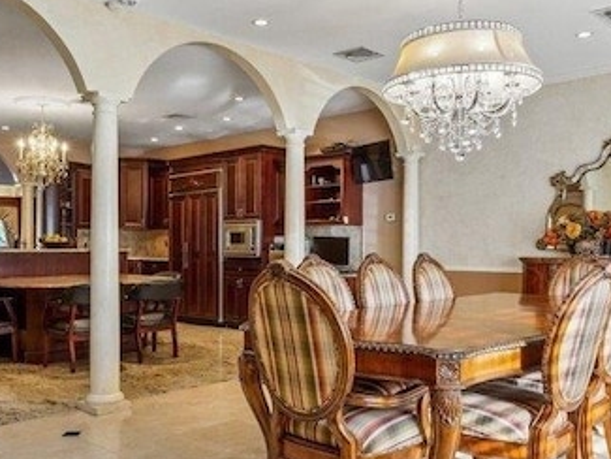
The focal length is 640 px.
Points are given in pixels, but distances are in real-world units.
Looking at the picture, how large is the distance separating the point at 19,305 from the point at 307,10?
3869mm

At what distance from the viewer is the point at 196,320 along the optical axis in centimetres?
880

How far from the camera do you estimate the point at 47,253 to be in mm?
6931

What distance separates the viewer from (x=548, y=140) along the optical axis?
20.0 feet

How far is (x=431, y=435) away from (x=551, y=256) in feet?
13.0

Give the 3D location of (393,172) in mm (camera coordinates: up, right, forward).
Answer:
(655, 1008, 7371)

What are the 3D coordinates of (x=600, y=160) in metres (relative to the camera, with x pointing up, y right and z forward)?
(0.61, 2.62, 5.77)

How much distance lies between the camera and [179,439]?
3613 mm

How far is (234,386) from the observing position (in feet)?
16.3

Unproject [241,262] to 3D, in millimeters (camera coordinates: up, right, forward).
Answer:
(-433, -843, 8342)

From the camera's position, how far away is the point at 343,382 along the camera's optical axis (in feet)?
6.92

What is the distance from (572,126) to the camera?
19.6 ft

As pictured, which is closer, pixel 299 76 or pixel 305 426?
pixel 305 426

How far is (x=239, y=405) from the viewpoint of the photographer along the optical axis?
4386 mm

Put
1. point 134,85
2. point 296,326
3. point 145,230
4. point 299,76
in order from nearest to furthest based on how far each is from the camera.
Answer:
point 296,326 → point 134,85 → point 299,76 → point 145,230

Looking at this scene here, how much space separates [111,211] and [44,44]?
5.99ft

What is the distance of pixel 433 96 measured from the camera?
3.64 meters

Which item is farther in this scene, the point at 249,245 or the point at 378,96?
the point at 249,245

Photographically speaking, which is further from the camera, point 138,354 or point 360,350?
point 138,354

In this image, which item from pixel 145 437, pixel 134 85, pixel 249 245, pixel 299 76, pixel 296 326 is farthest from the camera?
pixel 249 245

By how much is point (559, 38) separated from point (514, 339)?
3309mm

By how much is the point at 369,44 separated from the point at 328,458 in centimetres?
371

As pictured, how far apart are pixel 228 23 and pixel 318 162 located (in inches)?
137
